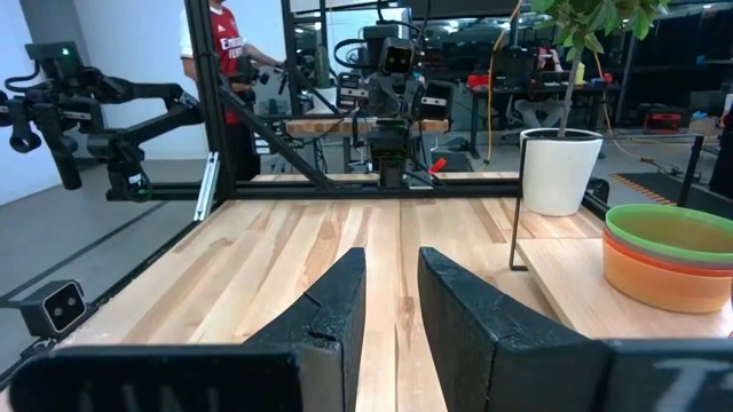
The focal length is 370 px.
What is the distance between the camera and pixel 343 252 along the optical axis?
1.887 ft

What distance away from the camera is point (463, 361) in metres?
0.07

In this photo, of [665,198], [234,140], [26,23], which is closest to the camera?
[234,140]

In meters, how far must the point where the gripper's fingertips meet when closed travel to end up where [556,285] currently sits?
0.35

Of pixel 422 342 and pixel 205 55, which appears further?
pixel 205 55

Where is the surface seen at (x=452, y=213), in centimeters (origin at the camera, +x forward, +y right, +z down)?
(69.9, 16.5, 1.4)

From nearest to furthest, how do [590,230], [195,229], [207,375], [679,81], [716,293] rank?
[207,375] < [716,293] < [590,230] < [195,229] < [679,81]

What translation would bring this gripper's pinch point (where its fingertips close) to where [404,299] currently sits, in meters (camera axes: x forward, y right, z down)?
(0.345, 0.038, 0.095)

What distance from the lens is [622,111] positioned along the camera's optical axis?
4.53 m

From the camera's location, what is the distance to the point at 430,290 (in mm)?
93

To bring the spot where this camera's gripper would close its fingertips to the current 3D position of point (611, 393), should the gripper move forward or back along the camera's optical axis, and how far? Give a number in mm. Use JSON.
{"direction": "back", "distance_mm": 71}

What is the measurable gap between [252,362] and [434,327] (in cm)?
6.5

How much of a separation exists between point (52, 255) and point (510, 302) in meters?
3.29

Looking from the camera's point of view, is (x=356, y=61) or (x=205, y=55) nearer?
(x=356, y=61)

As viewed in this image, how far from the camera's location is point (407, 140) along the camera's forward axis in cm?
72.8

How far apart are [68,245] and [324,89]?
85.83 inches

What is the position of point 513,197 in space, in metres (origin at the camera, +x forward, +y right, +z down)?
(0.763, 0.306, -0.018)

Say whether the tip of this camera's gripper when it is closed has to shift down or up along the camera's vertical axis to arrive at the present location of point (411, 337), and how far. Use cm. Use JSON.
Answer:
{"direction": "down", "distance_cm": 12.0}

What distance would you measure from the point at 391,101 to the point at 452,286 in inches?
19.74

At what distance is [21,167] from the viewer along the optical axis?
359.4cm

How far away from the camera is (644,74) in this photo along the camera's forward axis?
14.161 feet

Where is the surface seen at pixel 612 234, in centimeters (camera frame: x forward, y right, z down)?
(36.6, 24.5, 2.8)

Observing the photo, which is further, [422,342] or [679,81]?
[679,81]

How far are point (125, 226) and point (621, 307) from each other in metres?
3.32

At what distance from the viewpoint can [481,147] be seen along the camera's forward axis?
478.1 centimetres

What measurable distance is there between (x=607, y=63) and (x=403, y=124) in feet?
16.33

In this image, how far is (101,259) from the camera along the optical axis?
2449 mm
